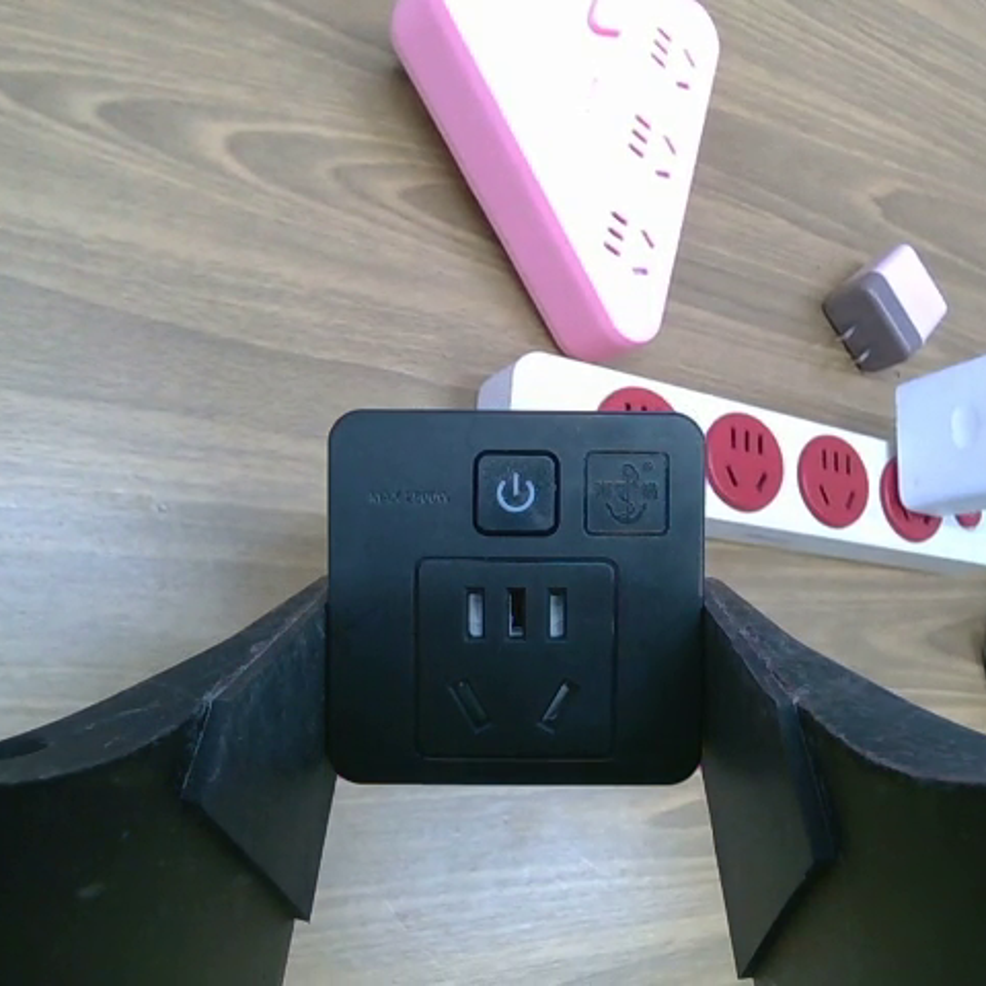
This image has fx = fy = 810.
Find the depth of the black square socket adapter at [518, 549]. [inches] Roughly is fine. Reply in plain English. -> The z-distance from the camera to the black square socket adapter at [518, 549] is 5 in.
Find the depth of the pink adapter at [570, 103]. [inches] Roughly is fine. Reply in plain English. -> The z-distance from the camera to the pink adapter at [570, 103] is 10 in.
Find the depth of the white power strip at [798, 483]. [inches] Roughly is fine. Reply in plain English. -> The z-distance from the camera to the white power strip at [798, 483] is 12 in.
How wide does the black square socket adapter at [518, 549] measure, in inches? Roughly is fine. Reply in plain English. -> In reality, the black square socket adapter at [518, 549] is 2 in wide.
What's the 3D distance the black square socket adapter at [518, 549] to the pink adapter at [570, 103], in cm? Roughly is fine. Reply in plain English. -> The estimated distance from the pink adapter at [570, 103] to the black square socket adapter at [518, 549] is 19 cm.
